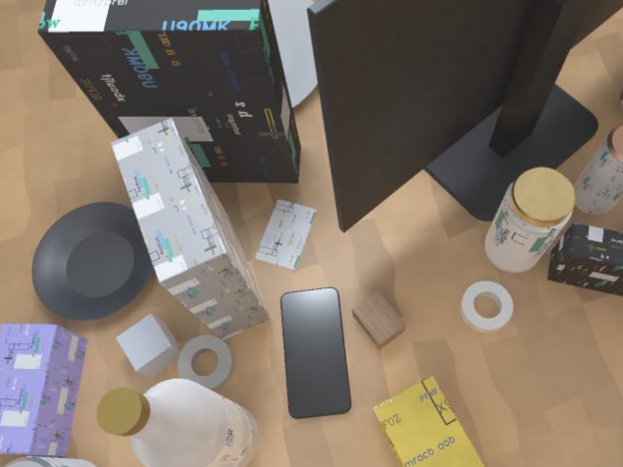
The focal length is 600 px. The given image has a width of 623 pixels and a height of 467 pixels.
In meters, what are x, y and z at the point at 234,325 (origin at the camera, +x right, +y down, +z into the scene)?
(-0.087, 0.105, 0.685)

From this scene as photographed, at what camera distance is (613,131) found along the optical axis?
623mm

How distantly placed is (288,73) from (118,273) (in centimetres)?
36.1

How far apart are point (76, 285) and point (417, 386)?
17.36 inches

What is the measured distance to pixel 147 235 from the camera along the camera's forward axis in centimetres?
52.2

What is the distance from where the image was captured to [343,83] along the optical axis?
1.373 ft

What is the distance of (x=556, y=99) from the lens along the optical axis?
78.5 centimetres

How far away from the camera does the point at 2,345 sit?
65.9 centimetres

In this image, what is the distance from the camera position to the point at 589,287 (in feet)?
2.265

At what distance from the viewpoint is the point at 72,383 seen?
27.42 inches

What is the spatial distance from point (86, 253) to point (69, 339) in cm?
12.9

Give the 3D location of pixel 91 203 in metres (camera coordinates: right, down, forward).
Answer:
(-0.284, -0.039, 0.781)

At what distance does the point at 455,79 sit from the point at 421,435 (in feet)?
1.134

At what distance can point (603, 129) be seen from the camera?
0.772 m

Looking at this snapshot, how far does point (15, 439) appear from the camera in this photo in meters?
0.619

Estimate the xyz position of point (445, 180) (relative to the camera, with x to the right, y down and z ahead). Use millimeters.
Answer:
(172, -68, 757)
